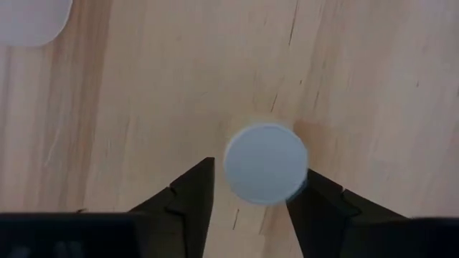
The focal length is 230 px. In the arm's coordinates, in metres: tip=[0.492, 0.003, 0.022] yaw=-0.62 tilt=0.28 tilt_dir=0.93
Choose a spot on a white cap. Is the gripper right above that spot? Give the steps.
White cap: at (265, 164)
Where the gripper would land: (252, 171)
Offset right in the image ≈ 0.001 m
Offset up in the image ≈ 0.011 m
Image right, in the arm's axes = (cos(yaw), sin(yaw)) = (cos(-0.62), sin(-0.62)) = (0.814, -0.581)
Image up, in the arm's axes = (-sin(yaw), cos(yaw)) = (0.581, 0.814)
Move = offset right × image right + offset up × image up = 0.001 × (0.814, -0.581) + 0.011 × (0.581, 0.814) = (0.007, 0.008) m
Goal = tip + move = (0.492, 0.003) + (0.007, 0.008) = (0.499, 0.011) m
Distance to move = √(0.007² + 0.008²) = 0.011 m
Lined up (within 0.02 m)? 0.011 < 0.02, so yes
